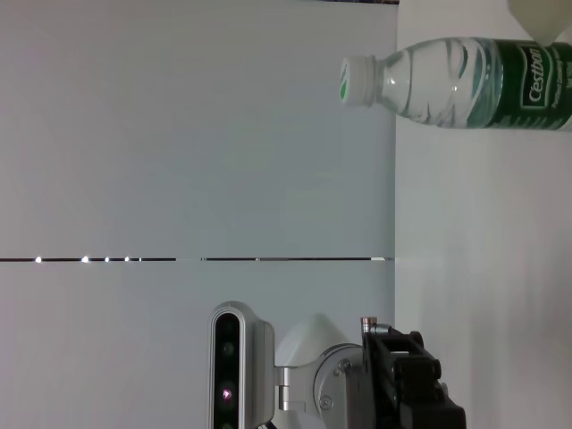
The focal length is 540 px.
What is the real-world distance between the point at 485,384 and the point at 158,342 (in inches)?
19.69

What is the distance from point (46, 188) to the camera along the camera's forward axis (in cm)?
81.3

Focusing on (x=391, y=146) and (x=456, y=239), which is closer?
(x=456, y=239)

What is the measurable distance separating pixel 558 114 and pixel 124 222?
2.104 ft

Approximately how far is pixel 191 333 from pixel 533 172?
0.574m

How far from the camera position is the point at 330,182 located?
2.823 ft

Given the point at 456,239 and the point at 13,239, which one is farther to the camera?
the point at 13,239

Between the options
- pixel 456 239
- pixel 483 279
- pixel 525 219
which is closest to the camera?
pixel 525 219

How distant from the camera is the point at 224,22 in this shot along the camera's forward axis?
827mm

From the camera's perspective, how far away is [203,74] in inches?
32.59

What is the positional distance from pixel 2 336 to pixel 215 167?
40.6cm

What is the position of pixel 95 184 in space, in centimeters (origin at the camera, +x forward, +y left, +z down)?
(82.0, 29.6, -4.7)

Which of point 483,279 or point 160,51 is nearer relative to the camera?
point 483,279

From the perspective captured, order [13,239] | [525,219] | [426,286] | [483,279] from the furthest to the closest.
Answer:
[13,239], [426,286], [483,279], [525,219]

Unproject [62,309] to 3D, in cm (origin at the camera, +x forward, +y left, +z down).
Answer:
(82.4, 34.7, 14.2)

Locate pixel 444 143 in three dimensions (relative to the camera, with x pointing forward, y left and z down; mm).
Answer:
(655, -184, -87)

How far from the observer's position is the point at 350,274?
87.2 centimetres

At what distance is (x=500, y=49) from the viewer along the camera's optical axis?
1.139ft

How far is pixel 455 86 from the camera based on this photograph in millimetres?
346

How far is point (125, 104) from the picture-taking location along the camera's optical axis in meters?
0.818

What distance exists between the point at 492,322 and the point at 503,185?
0.435 feet

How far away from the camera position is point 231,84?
0.833 meters

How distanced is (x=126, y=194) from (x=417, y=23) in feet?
1.614
